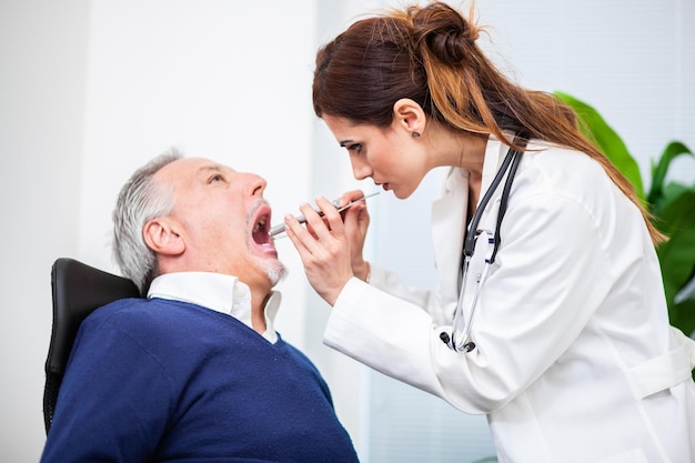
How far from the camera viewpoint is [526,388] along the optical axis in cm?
125

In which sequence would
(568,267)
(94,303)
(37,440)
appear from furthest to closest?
(37,440) > (94,303) > (568,267)

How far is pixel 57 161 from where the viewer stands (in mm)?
2039

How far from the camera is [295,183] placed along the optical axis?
216cm

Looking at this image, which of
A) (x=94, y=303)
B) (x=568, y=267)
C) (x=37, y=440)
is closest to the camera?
(x=568, y=267)

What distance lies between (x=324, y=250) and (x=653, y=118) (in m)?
1.60

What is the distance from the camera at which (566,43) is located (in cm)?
245

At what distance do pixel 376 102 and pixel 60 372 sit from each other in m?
0.79

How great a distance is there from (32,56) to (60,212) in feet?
1.50

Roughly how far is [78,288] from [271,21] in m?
1.15

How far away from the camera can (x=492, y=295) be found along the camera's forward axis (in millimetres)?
1213

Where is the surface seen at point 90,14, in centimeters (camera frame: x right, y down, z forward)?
(-79, -67, 214)

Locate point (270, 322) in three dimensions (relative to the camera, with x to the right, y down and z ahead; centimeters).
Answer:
(-18, 21, 162)

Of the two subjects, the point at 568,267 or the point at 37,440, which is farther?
the point at 37,440

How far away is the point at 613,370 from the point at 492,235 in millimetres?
312

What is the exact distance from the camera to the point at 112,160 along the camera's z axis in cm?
210

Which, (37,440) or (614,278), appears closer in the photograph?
(614,278)

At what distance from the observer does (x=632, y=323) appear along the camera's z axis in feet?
4.05

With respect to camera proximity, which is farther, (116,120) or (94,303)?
(116,120)

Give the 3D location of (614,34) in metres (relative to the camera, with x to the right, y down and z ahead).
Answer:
(0.94, -0.69, 2.44)

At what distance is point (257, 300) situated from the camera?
1611mm

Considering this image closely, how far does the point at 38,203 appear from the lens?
6.56 feet

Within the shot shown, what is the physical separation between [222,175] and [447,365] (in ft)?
2.48
